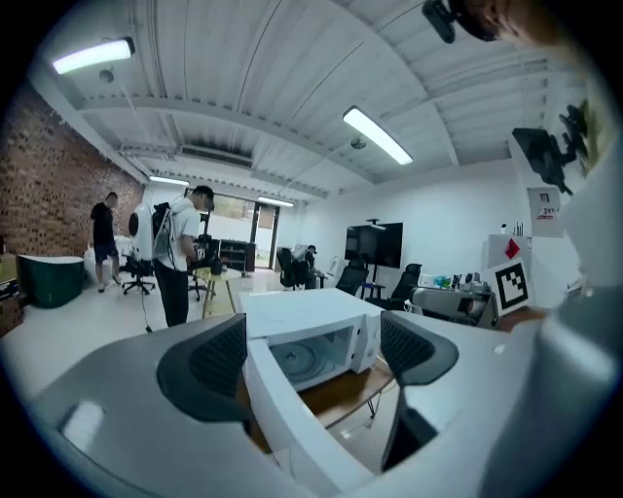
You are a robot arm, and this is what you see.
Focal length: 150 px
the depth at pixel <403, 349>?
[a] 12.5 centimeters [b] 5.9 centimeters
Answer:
[b] 5.9 centimeters
